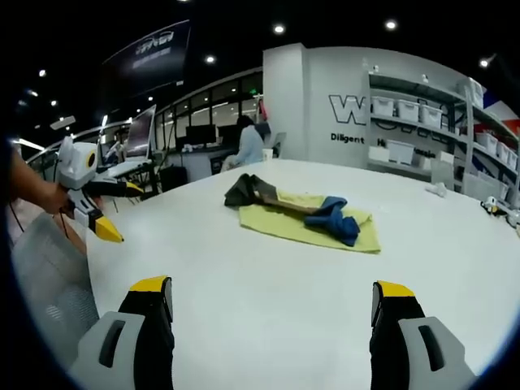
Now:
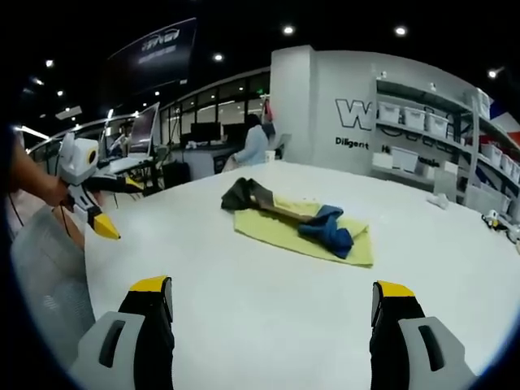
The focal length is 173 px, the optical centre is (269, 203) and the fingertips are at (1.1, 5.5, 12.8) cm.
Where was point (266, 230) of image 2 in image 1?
[272, 224]
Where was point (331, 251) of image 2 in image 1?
[338, 239]
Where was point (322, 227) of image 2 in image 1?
[328, 218]
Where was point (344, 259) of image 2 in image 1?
[352, 247]
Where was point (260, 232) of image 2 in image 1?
[266, 226]
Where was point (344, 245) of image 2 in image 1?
[351, 234]
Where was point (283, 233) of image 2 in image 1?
[289, 226]
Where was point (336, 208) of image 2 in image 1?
[340, 198]
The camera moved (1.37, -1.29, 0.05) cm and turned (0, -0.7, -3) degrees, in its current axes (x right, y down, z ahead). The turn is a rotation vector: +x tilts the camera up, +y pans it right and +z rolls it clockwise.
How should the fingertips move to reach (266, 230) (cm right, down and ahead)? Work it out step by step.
Match in image 1: (272, 224)
Lens distortion: small
With the camera's turn undone = (272, 224) rotated by (0, 0.7, 3) degrees = (273, 224)
Disparity in x = 273 - 266 = 7 px, too small to triangulate
Depth ≈ 35.5 cm
Right of the camera ≈ -0.6 cm
Down from the camera ≈ 5.7 cm
From the fingertips = (right, down, depth) - fingertips = (-0.6, 5.7, 35.5) - (1.1, 5.5, 12.8) = (-1.7, 0.2, 22.7) cm
Between the fingers? no
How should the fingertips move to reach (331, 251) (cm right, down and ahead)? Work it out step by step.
Match in image 1: (338, 239)
Lens distortion: small
With the camera's turn undone = (338, 239) rotated by (0, 0.7, 3) degrees = (338, 243)
Disparity in y = 243 - 251 = -8 px, too small to triangulate
Depth ≈ 29.3 cm
Right of the camera ≈ 11.3 cm
Down from the camera ≈ 8.9 cm
From the fingertips = (right, down, depth) - fingertips = (11.3, 8.9, 29.3) - (1.1, 5.5, 12.8) = (10.2, 3.4, 16.5) cm
Between the fingers? no
